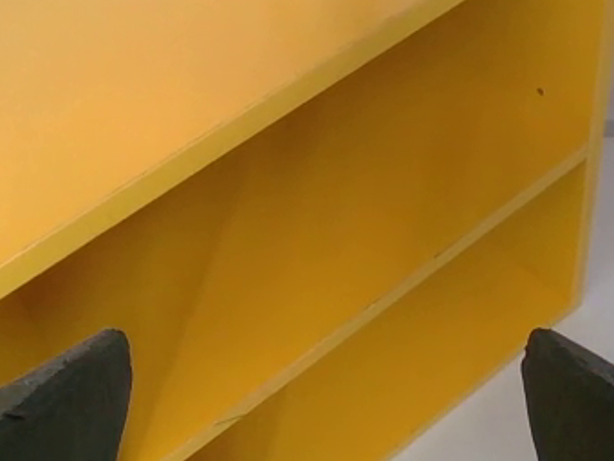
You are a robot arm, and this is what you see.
**How far into the scene is pixel (167, 62), counting from the camera?**
About 0.29 m

**Tell me the distance from the viewpoint to pixel (333, 75).**
About 0.27 m

**which is nearer, pixel (540, 360) or pixel (58, 290)**
Pixel (540, 360)

**Need the farther of pixel (400, 322) and pixel (100, 9) from the camera.**
Pixel (400, 322)

**Where along the depth axis is pixel (510, 13), counting from the camera?**
About 0.41 m

**Find the real distance, not the image one, between pixel (58, 290) and pixel (400, 322).**
About 0.27 m

